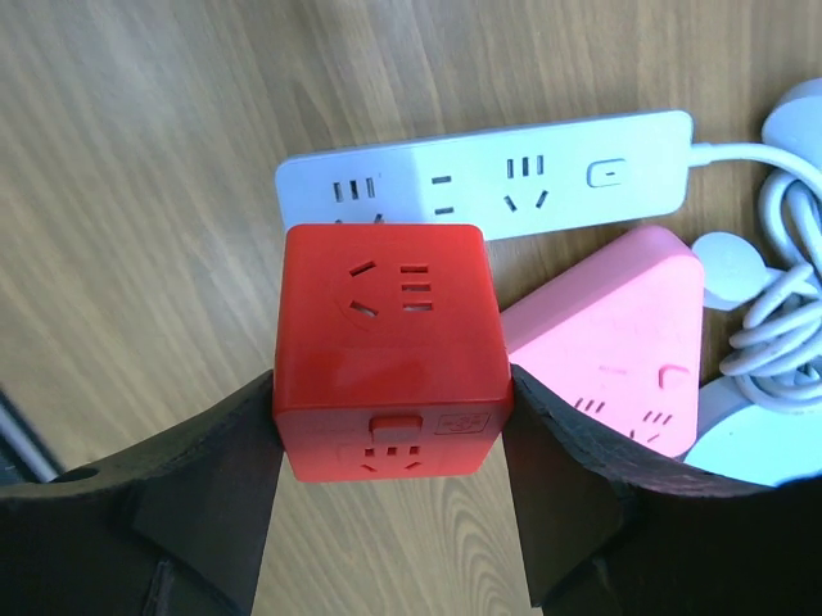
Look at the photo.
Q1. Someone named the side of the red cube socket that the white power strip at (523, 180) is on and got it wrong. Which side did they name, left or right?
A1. left

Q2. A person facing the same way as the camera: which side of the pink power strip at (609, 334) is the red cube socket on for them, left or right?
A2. left

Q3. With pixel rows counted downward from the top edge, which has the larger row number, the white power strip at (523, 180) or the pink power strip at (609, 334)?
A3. the pink power strip

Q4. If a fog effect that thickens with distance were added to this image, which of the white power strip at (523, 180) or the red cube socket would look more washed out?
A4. the white power strip

